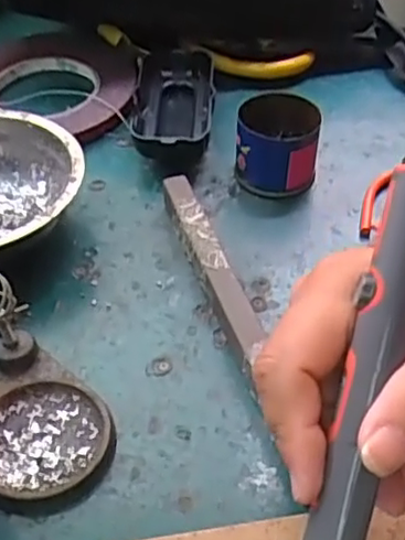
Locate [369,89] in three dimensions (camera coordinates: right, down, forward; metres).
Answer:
(0.124, -0.132, 0.517)

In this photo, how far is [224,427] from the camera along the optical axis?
0.324 m

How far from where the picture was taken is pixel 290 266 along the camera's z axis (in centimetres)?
39.9

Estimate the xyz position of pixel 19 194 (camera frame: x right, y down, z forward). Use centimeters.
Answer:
(-11.6, -4.6, 43.8)

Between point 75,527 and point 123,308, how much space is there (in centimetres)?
13.1

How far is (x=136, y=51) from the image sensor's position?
1.746 feet

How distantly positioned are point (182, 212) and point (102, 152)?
101 mm

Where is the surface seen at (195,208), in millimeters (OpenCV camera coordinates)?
(-4, -35, 403)

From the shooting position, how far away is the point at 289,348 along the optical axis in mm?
201

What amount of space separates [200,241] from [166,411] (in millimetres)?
104

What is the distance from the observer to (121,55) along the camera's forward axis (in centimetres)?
53.4

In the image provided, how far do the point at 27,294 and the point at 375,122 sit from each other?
0.893 ft

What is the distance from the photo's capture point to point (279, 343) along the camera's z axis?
20.4 cm

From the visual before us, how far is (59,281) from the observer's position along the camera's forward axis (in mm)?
397

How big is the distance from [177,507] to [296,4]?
0.379 meters

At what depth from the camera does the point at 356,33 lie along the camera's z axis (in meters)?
0.525

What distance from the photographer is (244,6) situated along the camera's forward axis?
1.739 feet
